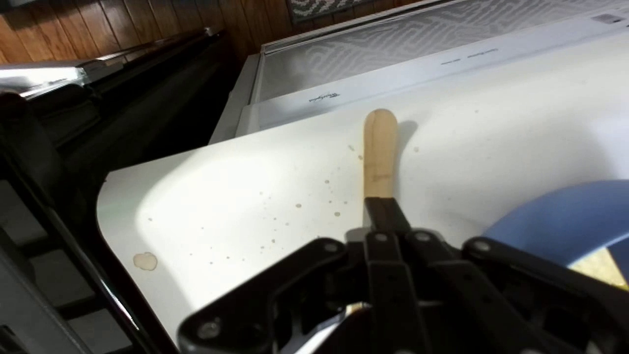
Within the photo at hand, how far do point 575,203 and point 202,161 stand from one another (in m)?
0.18

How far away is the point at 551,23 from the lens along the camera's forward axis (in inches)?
13.69

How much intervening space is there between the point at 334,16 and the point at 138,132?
2.694ft

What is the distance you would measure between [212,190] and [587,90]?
19.5 centimetres

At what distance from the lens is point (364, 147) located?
0.18 metres

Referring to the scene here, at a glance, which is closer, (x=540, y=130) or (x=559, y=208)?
(x=559, y=208)

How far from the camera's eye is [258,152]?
0.19m

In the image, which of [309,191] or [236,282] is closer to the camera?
[309,191]

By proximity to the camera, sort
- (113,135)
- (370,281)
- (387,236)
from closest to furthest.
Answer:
(370,281) < (387,236) < (113,135)

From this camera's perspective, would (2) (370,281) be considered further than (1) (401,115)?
No

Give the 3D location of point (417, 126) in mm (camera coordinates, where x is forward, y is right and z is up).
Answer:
(182, 51, 27)

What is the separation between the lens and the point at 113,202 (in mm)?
184

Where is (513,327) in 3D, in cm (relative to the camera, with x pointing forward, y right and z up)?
(7.7, 4.1, -3.1)

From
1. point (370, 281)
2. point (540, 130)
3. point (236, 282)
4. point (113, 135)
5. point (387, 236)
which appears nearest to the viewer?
point (370, 281)

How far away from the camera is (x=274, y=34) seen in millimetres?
1007

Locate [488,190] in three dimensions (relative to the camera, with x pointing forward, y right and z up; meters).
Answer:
(0.200, 0.095, -0.006)

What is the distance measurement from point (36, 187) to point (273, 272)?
0.471ft

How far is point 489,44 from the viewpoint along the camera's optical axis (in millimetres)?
341

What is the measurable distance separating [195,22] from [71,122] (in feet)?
2.83

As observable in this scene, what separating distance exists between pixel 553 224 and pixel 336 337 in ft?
0.40

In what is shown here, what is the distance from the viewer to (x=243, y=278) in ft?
0.69

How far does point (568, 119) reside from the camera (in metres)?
0.19

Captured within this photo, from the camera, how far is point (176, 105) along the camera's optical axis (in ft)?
1.40
